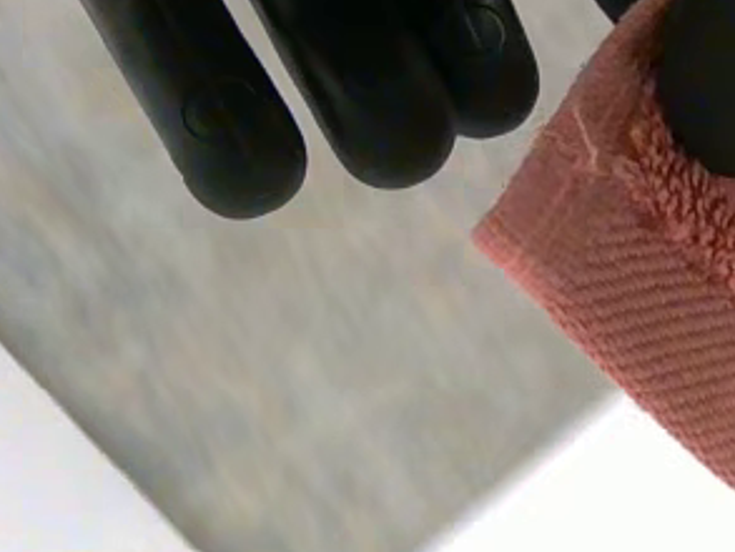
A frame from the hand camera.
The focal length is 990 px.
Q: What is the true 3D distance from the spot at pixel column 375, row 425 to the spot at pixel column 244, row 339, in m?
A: approx. 0.12 m
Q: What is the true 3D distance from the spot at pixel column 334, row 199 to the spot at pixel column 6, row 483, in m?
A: approx. 0.28 m
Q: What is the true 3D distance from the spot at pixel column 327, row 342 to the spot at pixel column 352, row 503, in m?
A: approx. 0.13 m
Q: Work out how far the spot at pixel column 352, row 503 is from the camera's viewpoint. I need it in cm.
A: approx. 77 cm
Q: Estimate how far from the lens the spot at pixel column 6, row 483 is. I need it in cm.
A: approx. 63 cm
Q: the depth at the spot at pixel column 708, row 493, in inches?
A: approx. 22 in
